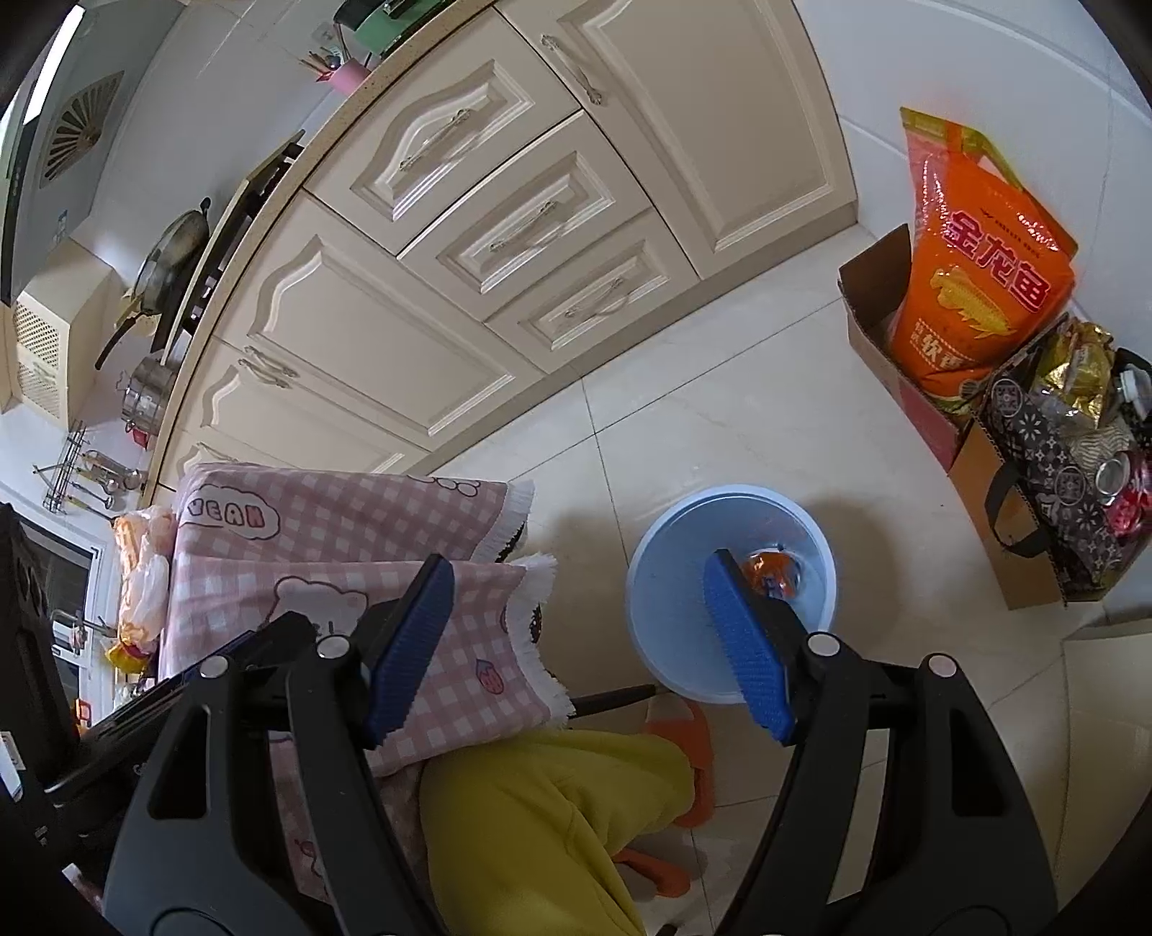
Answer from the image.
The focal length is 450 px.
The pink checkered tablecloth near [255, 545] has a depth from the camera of 25 cm.
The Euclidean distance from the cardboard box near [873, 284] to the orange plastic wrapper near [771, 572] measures 50 cm.
